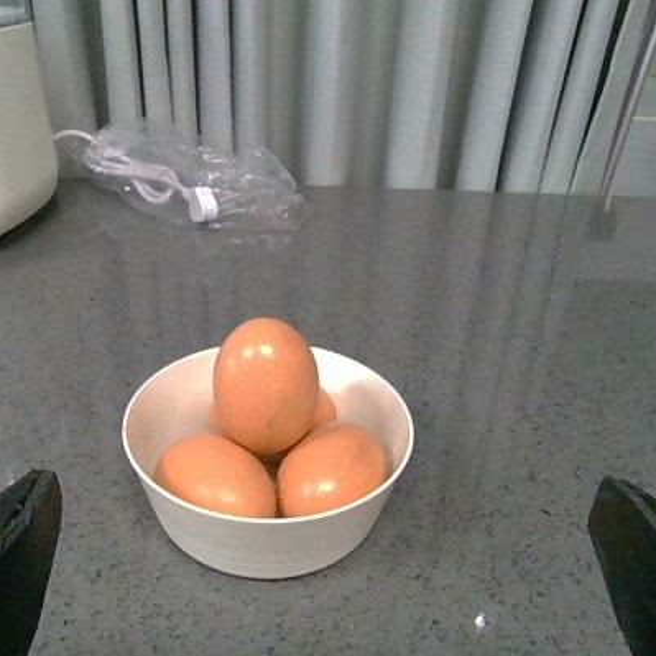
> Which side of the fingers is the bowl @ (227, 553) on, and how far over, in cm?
left by 2.1 cm
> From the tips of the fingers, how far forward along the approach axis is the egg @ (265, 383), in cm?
13.4 cm
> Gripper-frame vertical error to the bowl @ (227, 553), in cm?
down by 11.9 cm
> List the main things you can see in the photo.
eggs, bowl, bagged white cable, curtain, speckled countertop
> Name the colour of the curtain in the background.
grey
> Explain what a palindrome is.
A palindrome is a word or phrase that reads the same forwards and backwards, such as "level".
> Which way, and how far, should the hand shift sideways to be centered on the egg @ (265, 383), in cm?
left by 0.7 cm
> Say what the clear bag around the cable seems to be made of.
clear plastic
